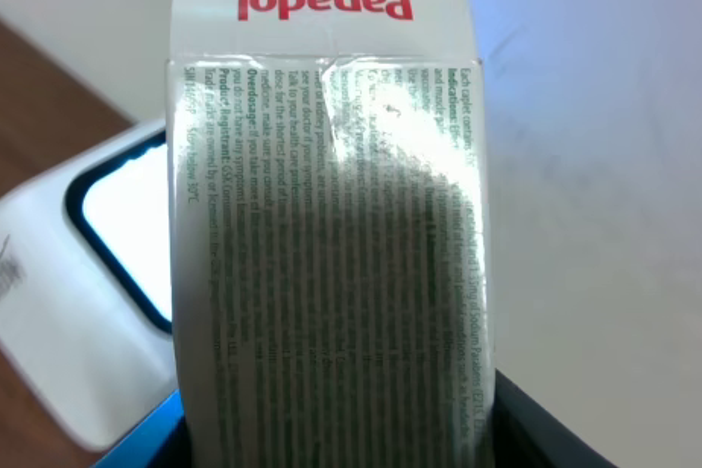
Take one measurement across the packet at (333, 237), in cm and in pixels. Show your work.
True span: about 4.7 cm
Opposite edges: (172, 243), (485, 232)
Span in pixels = sqrt((485 - 172)^2 + (243 - 232)^2) = 313 px
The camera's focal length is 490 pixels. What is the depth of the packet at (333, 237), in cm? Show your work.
Distance from the camera = focal length * true span / span in pixels = 490 * 4.7 / 313 = 7.4 cm
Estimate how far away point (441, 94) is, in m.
0.076
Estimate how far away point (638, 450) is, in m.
0.325
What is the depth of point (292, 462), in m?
0.073
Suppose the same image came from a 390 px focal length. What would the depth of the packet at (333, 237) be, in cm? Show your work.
Distance from the camera = focal length * true span / span in pixels = 390 * 4.7 / 313 = 5.9 cm
